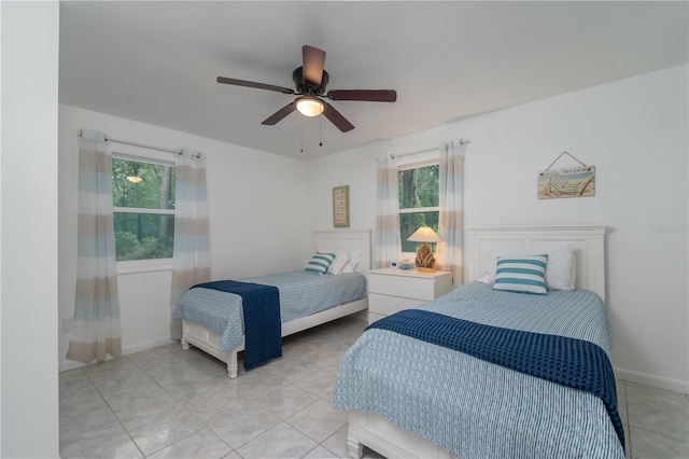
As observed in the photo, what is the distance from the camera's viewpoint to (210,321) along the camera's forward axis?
105 inches

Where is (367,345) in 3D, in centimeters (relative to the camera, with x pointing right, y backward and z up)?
(12, -154, -61)

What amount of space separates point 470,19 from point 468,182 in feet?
5.87

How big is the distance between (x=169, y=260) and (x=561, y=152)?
13.8ft

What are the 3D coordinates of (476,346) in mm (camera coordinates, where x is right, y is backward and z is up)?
(572, -1272, -506)

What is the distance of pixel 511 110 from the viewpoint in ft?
9.61

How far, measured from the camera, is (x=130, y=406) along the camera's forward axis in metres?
2.10

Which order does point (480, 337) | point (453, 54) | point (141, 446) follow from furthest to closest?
point (453, 54) > point (141, 446) > point (480, 337)

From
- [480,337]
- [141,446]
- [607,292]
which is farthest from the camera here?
[607,292]

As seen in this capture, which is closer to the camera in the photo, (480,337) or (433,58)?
(480,337)

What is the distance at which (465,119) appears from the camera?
3201 millimetres

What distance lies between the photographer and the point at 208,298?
2.81 meters

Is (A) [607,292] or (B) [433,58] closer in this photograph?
(B) [433,58]

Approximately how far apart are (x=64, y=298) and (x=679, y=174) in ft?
17.2

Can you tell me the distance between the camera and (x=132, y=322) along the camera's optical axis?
309cm

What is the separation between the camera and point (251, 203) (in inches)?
165

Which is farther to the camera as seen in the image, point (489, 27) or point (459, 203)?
point (459, 203)

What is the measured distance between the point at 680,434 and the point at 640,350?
0.75m

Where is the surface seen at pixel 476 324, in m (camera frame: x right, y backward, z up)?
(0.68, -1.51, -0.49)

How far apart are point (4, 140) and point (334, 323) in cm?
348

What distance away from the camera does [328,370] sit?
2.64m

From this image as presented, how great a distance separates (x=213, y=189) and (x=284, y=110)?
2.02 metres

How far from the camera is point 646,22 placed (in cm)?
174
